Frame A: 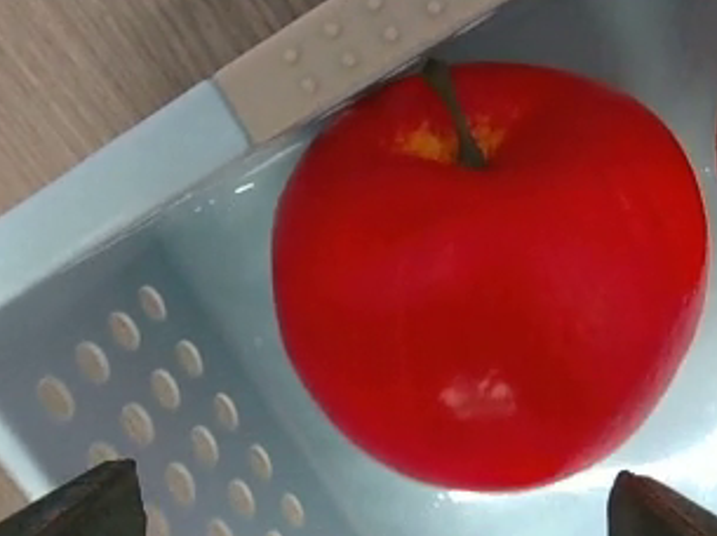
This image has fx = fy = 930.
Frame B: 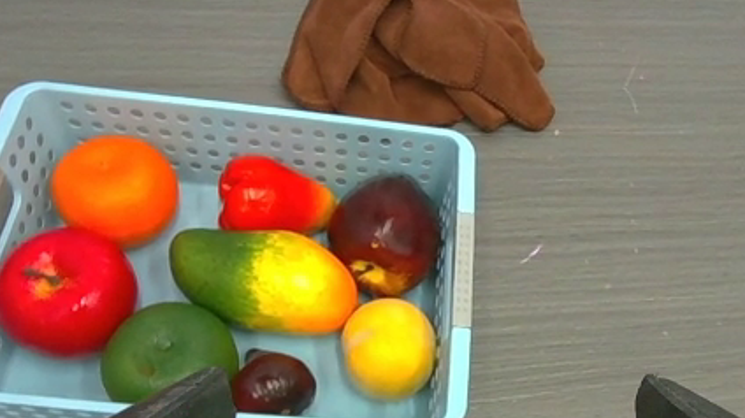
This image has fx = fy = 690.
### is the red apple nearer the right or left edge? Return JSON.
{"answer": "left"}

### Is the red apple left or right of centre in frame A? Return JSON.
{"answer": "right"}

